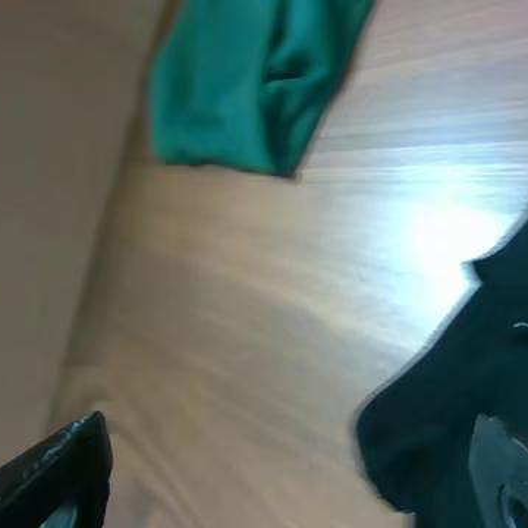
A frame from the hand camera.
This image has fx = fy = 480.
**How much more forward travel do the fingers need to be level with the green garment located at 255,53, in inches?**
15.0 inches

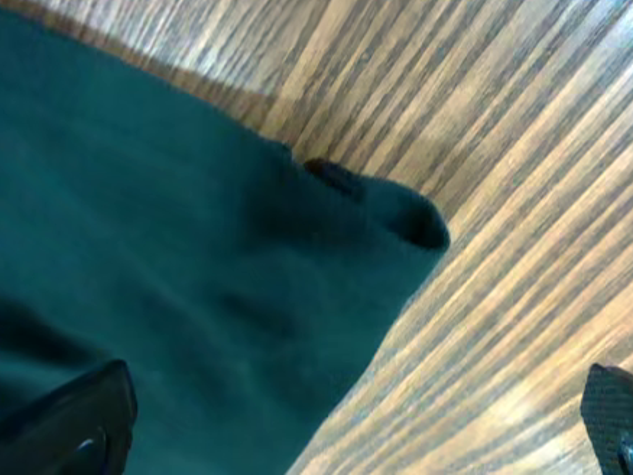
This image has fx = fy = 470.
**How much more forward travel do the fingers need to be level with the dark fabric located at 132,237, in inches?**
1.4 inches

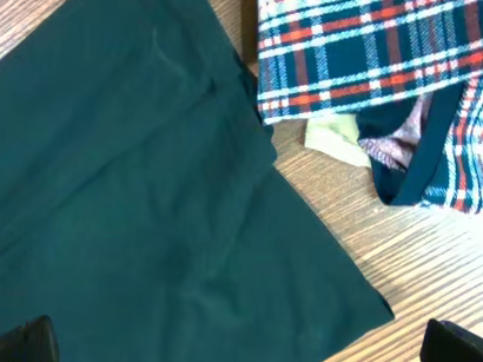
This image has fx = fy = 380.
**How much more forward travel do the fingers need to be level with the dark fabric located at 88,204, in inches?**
6.4 inches

